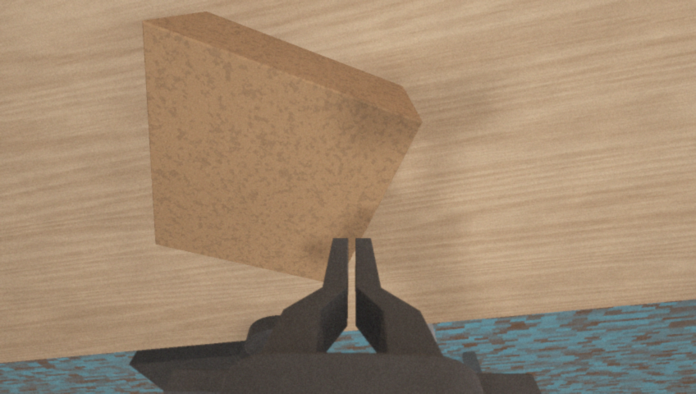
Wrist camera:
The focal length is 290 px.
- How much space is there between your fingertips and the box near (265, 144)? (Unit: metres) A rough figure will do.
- Approximately 0.07 m.
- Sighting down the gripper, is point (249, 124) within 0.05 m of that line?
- nope
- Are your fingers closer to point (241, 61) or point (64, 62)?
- It's point (241, 61).
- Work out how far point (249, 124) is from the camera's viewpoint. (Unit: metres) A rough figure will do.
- Around 0.13 m.
